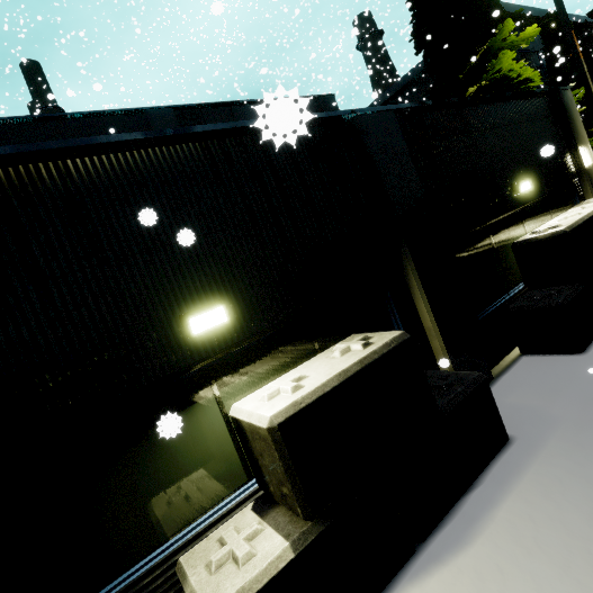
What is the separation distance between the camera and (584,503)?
138 inches

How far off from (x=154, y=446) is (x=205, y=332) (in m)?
1.27

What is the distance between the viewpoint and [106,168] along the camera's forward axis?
12.2 feet

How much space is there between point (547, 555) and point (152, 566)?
3.54 m

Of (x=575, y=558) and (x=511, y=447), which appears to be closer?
(x=575, y=558)

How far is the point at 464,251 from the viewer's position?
7098mm

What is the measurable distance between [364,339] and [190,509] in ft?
8.62

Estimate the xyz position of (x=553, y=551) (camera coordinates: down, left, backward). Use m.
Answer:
(2.17, -2.17, -3.18)

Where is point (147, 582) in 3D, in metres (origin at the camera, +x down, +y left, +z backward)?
(2.71, 1.41, -3.43)

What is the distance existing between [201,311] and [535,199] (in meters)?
8.58

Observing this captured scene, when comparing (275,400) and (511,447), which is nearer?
(275,400)

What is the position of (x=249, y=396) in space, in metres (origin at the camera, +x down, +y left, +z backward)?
(1.07, 0.51, -3.87)

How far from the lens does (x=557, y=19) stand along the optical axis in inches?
925

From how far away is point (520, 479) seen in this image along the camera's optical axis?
13.3 feet

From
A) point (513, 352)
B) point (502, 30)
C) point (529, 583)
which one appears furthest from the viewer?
point (502, 30)

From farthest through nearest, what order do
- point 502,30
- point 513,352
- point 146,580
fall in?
1. point 502,30
2. point 513,352
3. point 146,580

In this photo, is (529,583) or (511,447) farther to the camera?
(511,447)

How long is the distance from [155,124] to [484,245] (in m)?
10.9

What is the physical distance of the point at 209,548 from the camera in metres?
3.32

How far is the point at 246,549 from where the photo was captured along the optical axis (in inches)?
120

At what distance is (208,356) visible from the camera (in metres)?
4.03

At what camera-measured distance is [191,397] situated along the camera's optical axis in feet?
13.1

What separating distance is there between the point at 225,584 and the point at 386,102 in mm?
40156
